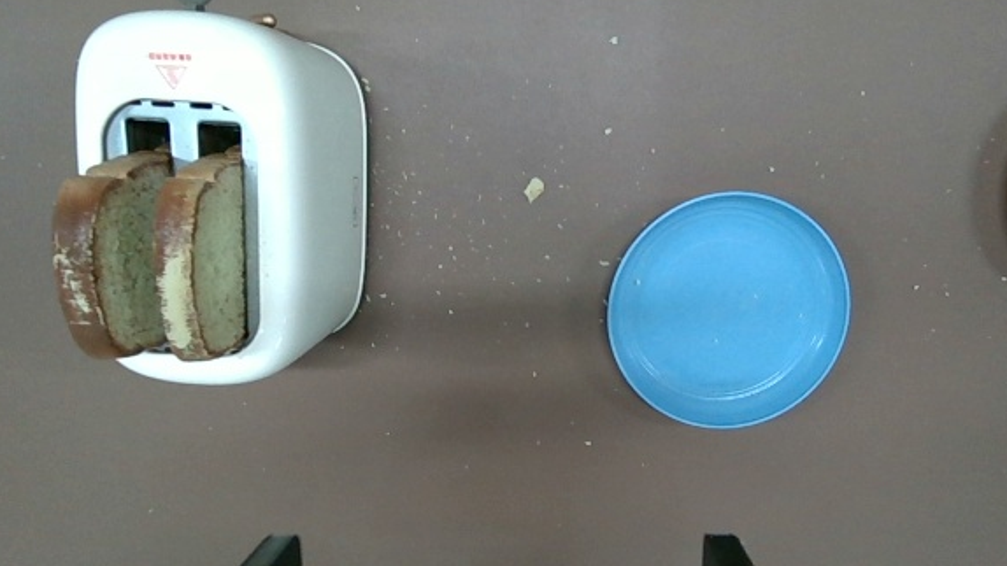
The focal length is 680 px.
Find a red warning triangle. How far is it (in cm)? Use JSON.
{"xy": [174, 70], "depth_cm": 37.8}
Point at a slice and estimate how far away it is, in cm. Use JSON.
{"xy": [104, 260], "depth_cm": 33.7}
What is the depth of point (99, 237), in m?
0.331
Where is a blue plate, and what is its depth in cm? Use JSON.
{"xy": [730, 290], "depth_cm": 56.5}
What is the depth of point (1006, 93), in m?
0.539
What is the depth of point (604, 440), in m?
0.598
